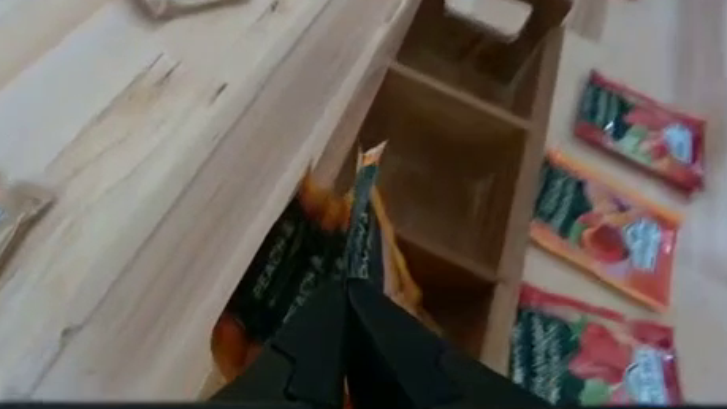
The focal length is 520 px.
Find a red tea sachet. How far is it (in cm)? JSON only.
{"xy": [624, 122], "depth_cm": 29.6}
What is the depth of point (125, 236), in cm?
20.4
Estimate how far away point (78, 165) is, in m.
0.217
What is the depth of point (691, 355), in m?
0.224
